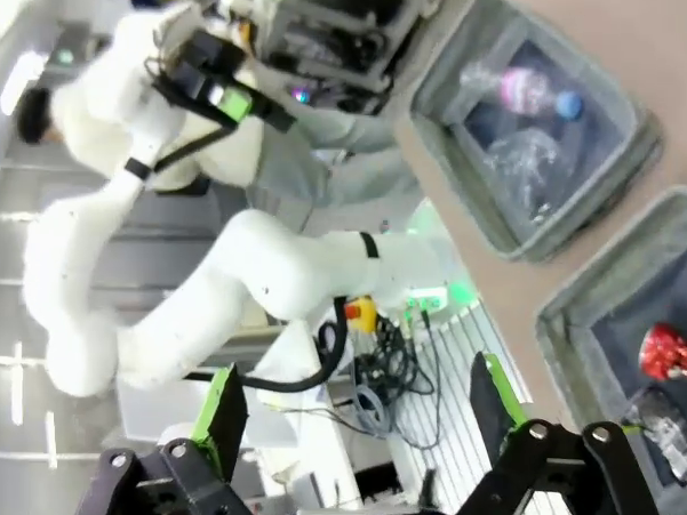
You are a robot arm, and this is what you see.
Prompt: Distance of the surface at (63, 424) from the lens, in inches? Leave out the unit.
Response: 86.2

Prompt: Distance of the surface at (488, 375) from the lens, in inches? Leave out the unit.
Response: 4.8

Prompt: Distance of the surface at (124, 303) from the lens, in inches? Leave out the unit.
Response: 121.9

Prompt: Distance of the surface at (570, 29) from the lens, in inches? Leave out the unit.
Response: 16.3

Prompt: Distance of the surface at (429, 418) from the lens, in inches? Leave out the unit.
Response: 32.1

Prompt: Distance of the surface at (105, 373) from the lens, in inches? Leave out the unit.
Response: 20.5

